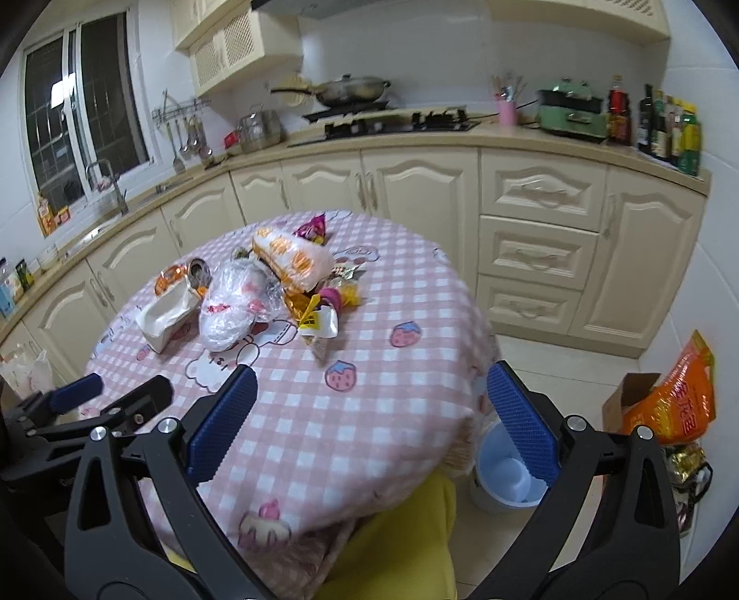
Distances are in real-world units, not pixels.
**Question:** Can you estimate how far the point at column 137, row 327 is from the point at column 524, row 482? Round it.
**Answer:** 97 centimetres.

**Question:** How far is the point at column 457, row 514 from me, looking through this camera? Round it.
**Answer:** 58 centimetres.

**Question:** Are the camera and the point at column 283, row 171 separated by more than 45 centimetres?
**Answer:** Yes.

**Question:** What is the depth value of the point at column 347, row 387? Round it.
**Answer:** 21 centimetres.

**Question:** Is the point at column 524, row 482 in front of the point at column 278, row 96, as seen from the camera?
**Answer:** Yes.

